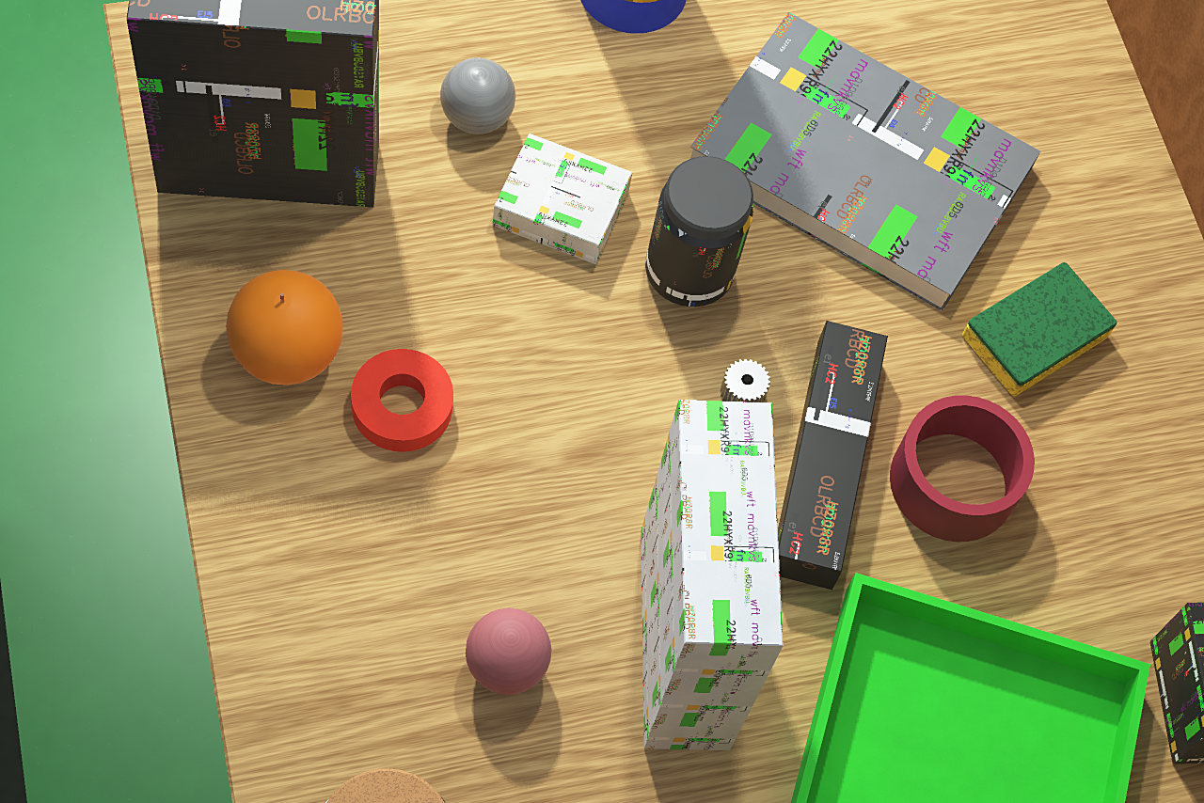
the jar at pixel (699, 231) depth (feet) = 4.8
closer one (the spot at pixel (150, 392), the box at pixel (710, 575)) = box at pixel (710, 575)
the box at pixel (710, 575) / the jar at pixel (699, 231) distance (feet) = 1.0
